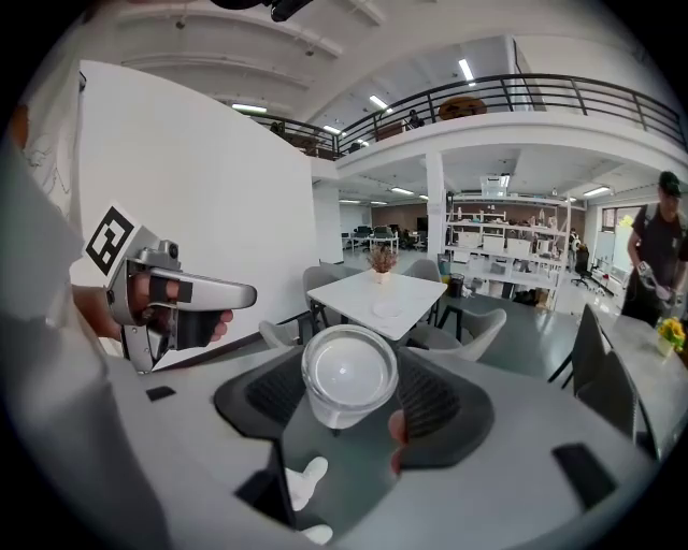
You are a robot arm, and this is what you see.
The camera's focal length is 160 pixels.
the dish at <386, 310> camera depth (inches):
31
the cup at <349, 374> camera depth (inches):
4
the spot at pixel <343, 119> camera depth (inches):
127
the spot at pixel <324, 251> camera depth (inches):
204
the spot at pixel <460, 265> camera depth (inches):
98
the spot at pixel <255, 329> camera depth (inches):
63
